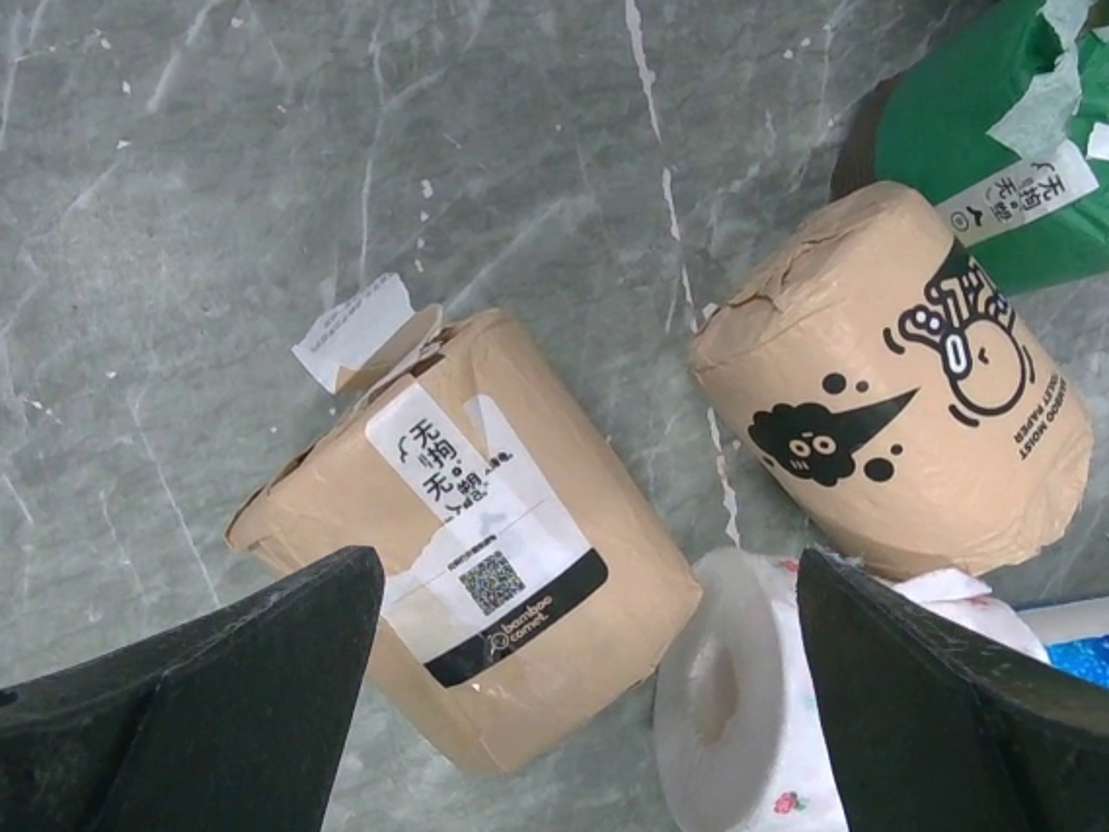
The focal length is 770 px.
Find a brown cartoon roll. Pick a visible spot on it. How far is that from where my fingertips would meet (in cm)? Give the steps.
Where the fingertips would meet: at (622, 569), depth ≈ 14.9 cm
Brown cartoon roll: at (872, 365), depth ≈ 24.9 cm
Ahead = object depth − fingertip depth = 24.9 − 14.9 = 10.0 cm
Right of the fingertips ≈ 8.2 cm
Down from the fingertips ≈ -5.4 cm
Distance = √(ahead² + right² + down²) = √(10.0² + 8.2² + (-5.4)²) = 14.0 cm
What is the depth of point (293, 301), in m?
0.293
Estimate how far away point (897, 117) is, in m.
0.299
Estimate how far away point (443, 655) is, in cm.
22.2
